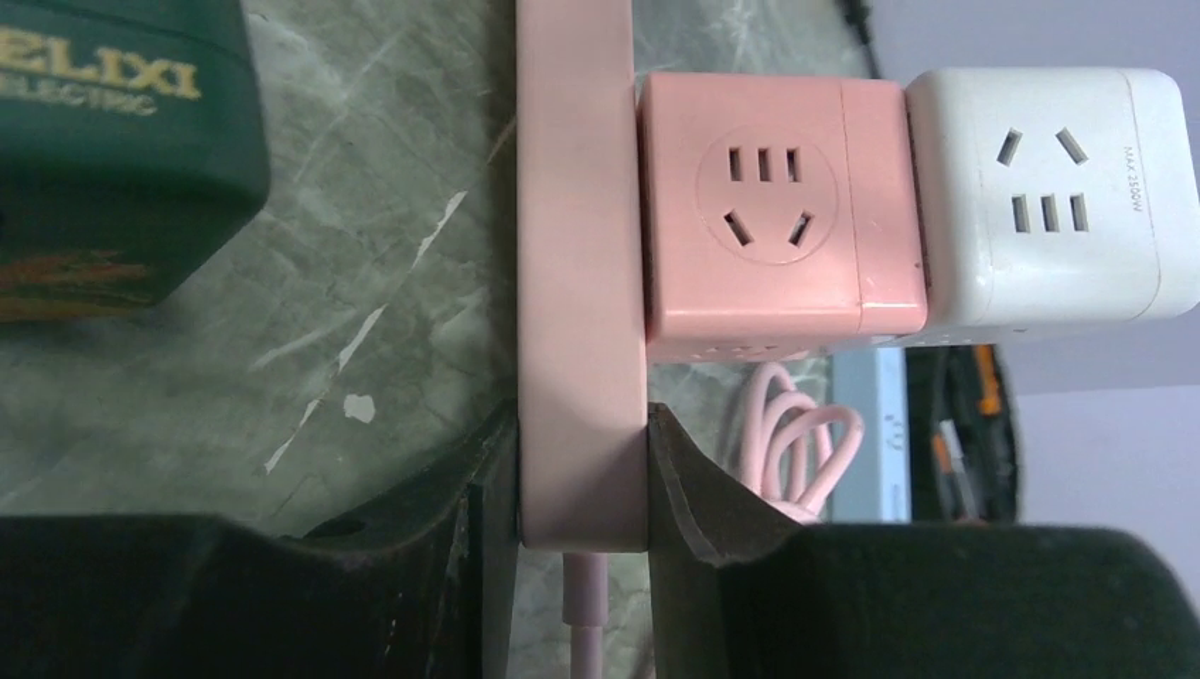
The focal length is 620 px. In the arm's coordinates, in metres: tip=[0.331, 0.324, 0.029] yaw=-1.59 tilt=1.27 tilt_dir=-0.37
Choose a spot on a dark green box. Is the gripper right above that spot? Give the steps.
Dark green box: pixel (113, 126)
Where the gripper would land: (525, 420)
Error right in the image ≈ -0.101 m
Error up in the image ≈ 0.013 m
Image right, in the arm's axes = (cos(yaw), sin(yaw)) = (cos(-1.59), sin(-1.59)) = (-0.019, -1.000)
Image up, in the arm's axes = (-sin(yaw), cos(yaw)) = (1.000, -0.019)
Move = error right × image right + error up × image up = -0.101 × (-0.019, -1.000) + 0.013 × (1.000, -0.019) = (0.015, 0.101) m
New position = tip + move = (0.331, 0.324) + (0.015, 0.101) = (0.346, 0.425) m
Length of the move = √(0.015² + 0.101²) = 0.102 m
Lined up (within 0.02 m)? 0.102 ≥ 0.02, so no
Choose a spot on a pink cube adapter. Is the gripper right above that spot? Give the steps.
Pink cube adapter: pixel (779, 212)
Where the gripper would land: (525, 420)
Error right in the image ≈ 0.003 m
Error up in the image ≈ 0.038 m
Image right, in the arm's axes = (cos(yaw), sin(yaw)) = (cos(-1.59), sin(-1.59)) = (-0.019, -1.000)
Image up, in the arm's axes = (-sin(yaw), cos(yaw)) = (1.000, -0.019)
Move = error right × image right + error up × image up = 0.003 × (-0.019, -1.000) + 0.038 × (1.000, -0.019) = (0.038, -0.004) m
New position = tip + move = (0.331, 0.324) + (0.038, -0.004) = (0.369, 0.320) m
Length of the move = √(0.038² + (-0.004)²) = 0.038 m
Lined up (within 0.02 m)? 0.038 ≥ 0.02, so no
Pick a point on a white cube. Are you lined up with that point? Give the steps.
White cube: pixel (1049, 198)
Where the gripper would land: (525, 420)
Error right in the image ≈ 0.037 m
Error up in the image ≈ 0.040 m
Image right, in the arm's axes = (cos(yaw), sin(yaw)) = (cos(-1.59), sin(-1.59)) = (-0.019, -1.000)
Image up, in the arm's axes = (-sin(yaw), cos(yaw)) = (1.000, -0.019)
Move = error right × image right + error up × image up = 0.037 × (-0.019, -1.000) + 0.040 × (1.000, -0.019) = (0.039, -0.038) m
New position = tip + move = (0.331, 0.324) + (0.039, -0.038) = (0.370, 0.286) m
Length of the move = √(0.039² + (-0.038)²) = 0.054 m
Lined up (within 0.02 m)? 0.054 ≥ 0.02, so no
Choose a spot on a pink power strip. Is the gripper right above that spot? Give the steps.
Pink power strip: pixel (572, 253)
Where the gripper would land: (525, 420)
Error right in the image ≈ -0.022 m, ignoring height (the point only appears right of the landing spot because of the viewpoint)
Error up in the image ≈ 0.031 m
Image right, in the arm's axes = (cos(yaw), sin(yaw)) = (cos(-1.59), sin(-1.59)) = (-0.019, -1.000)
Image up, in the arm's axes = (-sin(yaw), cos(yaw)) = (1.000, -0.019)
Move = error right × image right + error up × image up = -0.022 × (-0.019, -1.000) + 0.031 × (1.000, -0.019) = (0.031, 0.021) m
New position = tip + move = (0.331, 0.324) + (0.031, 0.021) = (0.362, 0.345) m
Length of the move = √(0.031² + 0.021²) = 0.037 m
Lined up (within 0.02 m)? 0.037 ≥ 0.02, so no
